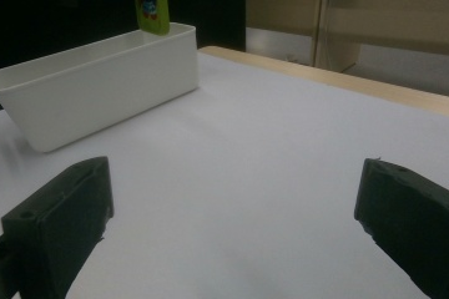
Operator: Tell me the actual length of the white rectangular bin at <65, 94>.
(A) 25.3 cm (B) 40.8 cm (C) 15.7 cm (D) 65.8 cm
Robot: (A)
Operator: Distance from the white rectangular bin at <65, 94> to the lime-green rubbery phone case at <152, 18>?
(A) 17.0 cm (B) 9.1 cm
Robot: (A)
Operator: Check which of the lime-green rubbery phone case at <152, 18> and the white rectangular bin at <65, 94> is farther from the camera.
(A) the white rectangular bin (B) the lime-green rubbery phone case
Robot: (B)
